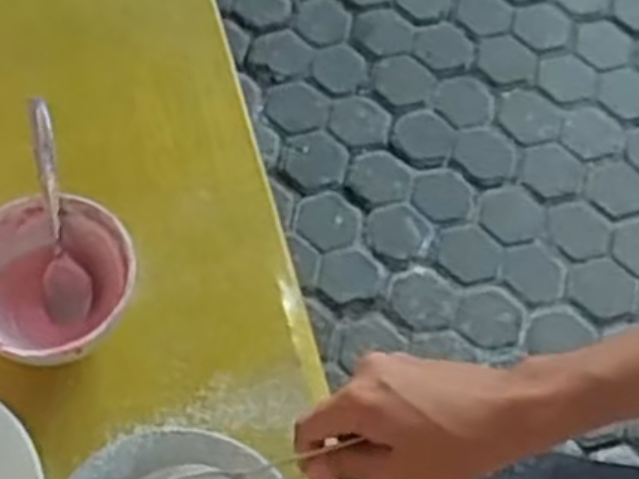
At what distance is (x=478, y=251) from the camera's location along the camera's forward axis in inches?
59.26

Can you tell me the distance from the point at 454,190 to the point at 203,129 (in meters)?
0.924

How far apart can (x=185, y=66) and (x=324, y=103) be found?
0.905 metres

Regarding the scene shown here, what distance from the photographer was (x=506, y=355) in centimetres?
142.3

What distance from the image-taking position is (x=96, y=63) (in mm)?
707

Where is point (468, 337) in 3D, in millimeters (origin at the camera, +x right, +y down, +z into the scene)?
(203, 135, 1440)

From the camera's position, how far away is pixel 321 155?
5.101 feet

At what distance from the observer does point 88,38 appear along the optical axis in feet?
2.353

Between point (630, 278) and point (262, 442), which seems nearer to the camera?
point (262, 442)

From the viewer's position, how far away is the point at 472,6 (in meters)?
1.702

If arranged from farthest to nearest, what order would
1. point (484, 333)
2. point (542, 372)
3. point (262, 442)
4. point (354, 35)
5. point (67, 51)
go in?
point (354, 35) > point (484, 333) > point (67, 51) > point (262, 442) > point (542, 372)

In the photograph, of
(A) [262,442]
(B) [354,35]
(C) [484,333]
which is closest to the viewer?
(A) [262,442]

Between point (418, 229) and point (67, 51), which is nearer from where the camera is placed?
point (67, 51)

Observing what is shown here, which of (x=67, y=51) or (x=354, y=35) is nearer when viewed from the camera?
(x=67, y=51)

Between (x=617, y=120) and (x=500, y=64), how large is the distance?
199mm

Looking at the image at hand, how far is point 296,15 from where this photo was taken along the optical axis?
1.660 m

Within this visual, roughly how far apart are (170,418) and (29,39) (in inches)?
11.51

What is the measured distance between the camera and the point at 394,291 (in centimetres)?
146.2

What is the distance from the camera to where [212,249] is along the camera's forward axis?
2.101 ft

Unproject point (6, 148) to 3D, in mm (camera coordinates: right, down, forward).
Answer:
(-218, -63, 714)

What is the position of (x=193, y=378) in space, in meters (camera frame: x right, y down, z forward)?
(-0.074, 0.081, 0.605)

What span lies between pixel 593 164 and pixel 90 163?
1086 mm

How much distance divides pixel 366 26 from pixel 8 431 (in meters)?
1.222
